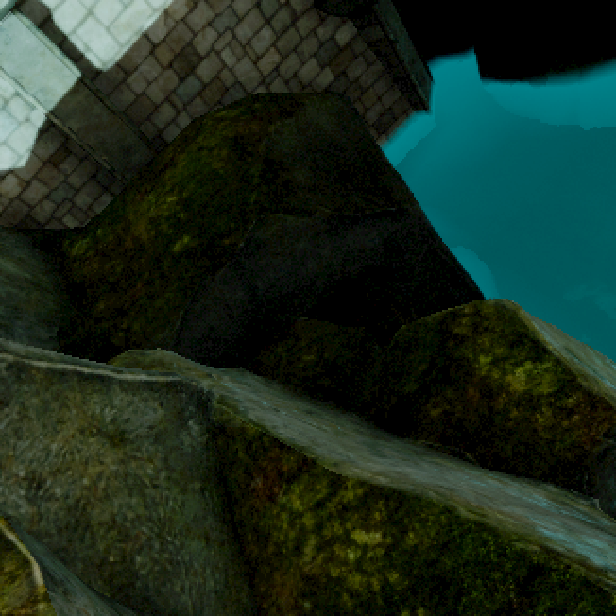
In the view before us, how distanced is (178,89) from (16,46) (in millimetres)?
2686

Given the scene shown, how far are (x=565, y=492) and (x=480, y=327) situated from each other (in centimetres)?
156

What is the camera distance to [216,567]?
3.07 meters

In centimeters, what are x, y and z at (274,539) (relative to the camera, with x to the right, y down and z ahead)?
(-18, 122, 310)

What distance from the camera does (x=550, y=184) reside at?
13.2 meters

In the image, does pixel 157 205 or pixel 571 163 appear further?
pixel 571 163

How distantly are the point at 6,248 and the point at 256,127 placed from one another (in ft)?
12.4

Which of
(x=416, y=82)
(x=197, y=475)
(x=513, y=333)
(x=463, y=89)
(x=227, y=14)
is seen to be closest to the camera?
(x=197, y=475)

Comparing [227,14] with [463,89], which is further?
[463,89]

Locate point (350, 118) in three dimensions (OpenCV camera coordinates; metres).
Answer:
(0.57, -2.73, 9.12)

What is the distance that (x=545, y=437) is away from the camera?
15.5 feet

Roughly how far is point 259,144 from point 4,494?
242 inches

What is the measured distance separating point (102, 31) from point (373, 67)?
485 centimetres

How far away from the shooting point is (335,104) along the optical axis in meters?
8.99

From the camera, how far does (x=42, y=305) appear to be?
740 cm

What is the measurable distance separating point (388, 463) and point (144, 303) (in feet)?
15.1

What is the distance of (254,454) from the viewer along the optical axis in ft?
11.1

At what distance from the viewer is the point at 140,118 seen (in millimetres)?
9608

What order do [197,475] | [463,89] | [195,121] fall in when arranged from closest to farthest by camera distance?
[197,475] < [195,121] < [463,89]

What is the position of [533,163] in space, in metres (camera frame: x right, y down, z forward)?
(4.62, -2.96, 13.38)

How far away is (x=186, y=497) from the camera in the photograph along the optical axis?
321 centimetres

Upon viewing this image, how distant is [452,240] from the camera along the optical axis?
13.1 metres

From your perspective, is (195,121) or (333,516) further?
(195,121)
